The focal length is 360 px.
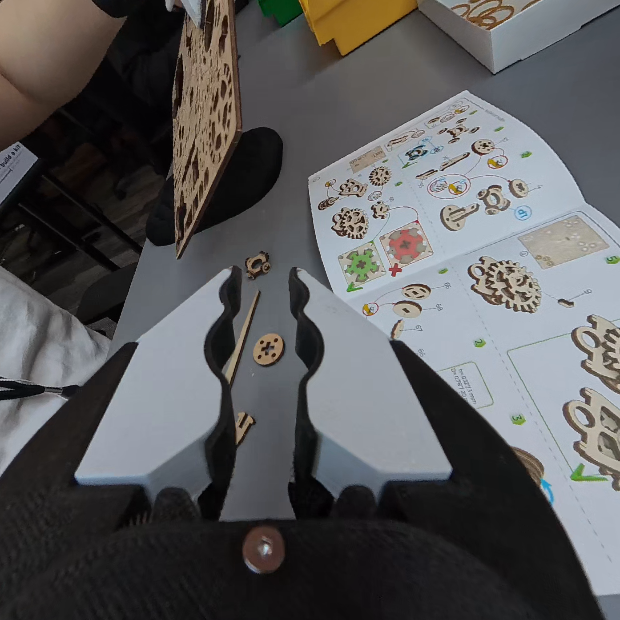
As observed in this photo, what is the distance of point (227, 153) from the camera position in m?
0.155

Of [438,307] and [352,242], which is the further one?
[352,242]

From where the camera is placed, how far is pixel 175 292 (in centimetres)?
33.8

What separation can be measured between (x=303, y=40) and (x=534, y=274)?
0.524m

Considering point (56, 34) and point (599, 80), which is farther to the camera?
point (56, 34)

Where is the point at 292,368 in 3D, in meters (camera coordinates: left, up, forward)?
(0.014, -0.037, 0.233)

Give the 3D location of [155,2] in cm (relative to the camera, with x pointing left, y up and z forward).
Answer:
(39.0, 76.7, 82.3)

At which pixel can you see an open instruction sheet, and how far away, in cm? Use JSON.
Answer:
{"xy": [536, 288], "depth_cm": 19.1}

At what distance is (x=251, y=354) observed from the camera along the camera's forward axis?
0.254 meters

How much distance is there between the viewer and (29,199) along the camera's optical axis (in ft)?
2.581

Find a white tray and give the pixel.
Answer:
[499,25]

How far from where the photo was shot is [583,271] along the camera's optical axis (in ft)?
0.608

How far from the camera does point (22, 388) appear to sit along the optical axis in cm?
29.4

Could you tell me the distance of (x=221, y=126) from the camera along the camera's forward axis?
161 mm

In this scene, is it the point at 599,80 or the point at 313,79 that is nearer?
the point at 599,80

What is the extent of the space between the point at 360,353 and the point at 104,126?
2.906 metres

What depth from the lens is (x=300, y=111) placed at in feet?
1.344

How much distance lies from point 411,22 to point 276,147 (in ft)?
0.671

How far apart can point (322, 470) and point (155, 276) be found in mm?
351
